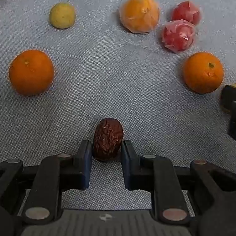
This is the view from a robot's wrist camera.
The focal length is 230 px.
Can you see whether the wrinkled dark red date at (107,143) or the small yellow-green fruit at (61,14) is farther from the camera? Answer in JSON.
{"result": "small yellow-green fruit"}
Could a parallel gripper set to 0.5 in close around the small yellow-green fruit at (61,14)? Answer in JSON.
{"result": false}
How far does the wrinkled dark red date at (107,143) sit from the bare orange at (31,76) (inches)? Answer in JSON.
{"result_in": 3.1}
